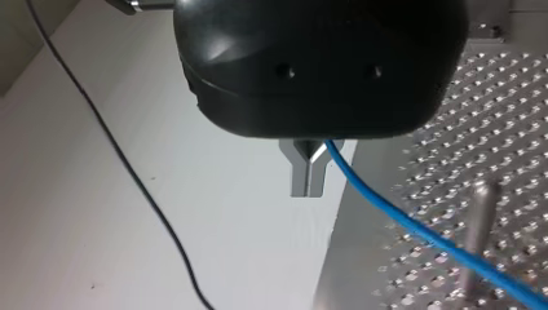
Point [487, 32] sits 42.1cm from the camera.
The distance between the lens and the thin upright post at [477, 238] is 21.4cm.
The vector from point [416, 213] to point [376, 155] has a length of 7.2cm.
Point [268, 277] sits 36.3cm from the camera.
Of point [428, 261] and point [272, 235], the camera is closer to point [428, 261].
